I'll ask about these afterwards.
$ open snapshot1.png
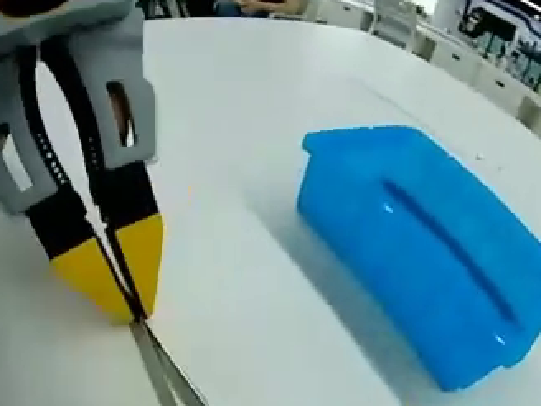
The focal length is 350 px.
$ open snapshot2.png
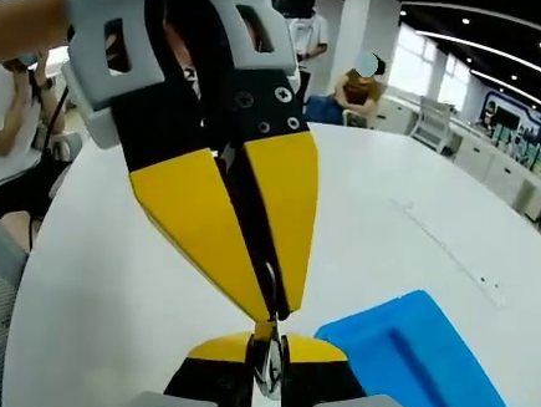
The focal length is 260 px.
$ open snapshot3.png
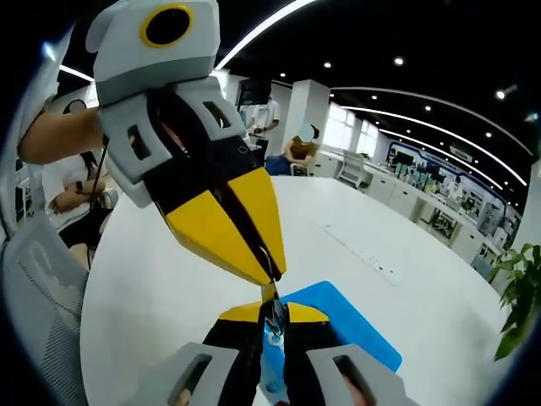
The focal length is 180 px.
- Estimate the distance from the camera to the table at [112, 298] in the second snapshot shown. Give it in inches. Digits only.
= 8.3
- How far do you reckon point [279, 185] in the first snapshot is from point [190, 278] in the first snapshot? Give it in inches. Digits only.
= 4.4
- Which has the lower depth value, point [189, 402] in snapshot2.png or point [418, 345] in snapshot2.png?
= point [189, 402] in snapshot2.png
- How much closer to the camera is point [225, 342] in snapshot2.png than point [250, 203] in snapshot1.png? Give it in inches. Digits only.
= 6.2
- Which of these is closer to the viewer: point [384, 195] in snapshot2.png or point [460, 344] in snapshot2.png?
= point [460, 344] in snapshot2.png
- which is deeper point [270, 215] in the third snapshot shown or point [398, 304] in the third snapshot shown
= point [398, 304] in the third snapshot shown
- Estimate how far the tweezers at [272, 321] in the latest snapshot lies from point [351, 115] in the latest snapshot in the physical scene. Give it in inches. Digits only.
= 242.3
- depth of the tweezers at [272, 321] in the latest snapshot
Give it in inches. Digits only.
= 3.7
